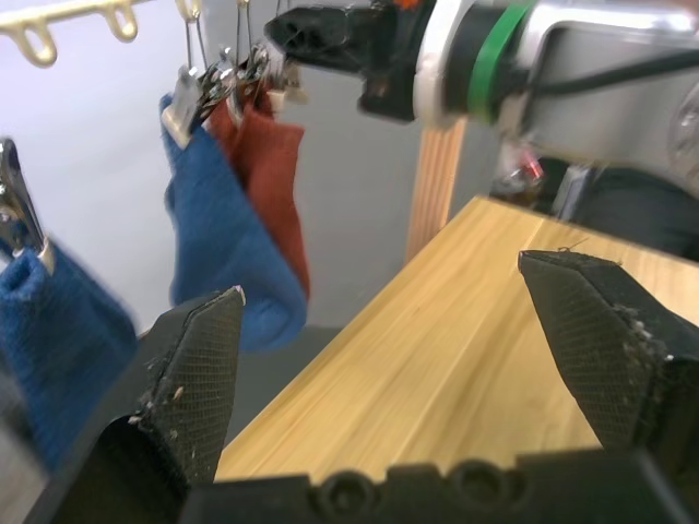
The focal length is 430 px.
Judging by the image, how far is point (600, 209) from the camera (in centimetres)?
86.3

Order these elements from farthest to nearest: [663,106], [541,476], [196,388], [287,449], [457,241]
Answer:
[457,241]
[287,449]
[663,106]
[196,388]
[541,476]

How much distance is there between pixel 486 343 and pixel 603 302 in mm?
300

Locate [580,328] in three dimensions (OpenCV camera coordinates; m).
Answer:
(0.043, 0.013, 0.080)

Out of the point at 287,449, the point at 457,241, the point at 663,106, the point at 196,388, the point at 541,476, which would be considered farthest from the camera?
the point at 457,241

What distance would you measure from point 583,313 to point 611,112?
12.6 centimetres

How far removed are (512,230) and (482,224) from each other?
0.109 feet

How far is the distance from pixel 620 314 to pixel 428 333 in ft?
0.995

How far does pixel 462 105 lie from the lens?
0.191 m

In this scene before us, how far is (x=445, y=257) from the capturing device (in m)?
0.442

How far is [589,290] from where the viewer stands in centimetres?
7.7

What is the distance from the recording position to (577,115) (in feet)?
0.566

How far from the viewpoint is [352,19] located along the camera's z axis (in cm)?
18.4

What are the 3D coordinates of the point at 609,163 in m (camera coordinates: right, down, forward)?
(0.109, -0.041, 0.179)

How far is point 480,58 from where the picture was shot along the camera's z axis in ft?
0.579

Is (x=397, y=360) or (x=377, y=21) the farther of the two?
(x=397, y=360)

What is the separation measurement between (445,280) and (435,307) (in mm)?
39

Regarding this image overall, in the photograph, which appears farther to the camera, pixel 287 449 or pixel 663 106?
pixel 287 449

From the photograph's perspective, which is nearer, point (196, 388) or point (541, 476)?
point (541, 476)

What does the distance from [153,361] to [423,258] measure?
15.34 inches

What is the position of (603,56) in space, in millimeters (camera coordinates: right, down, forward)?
(95, -76, 160)

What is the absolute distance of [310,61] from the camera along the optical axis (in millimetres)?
200

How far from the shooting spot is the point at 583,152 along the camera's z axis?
0.180 meters
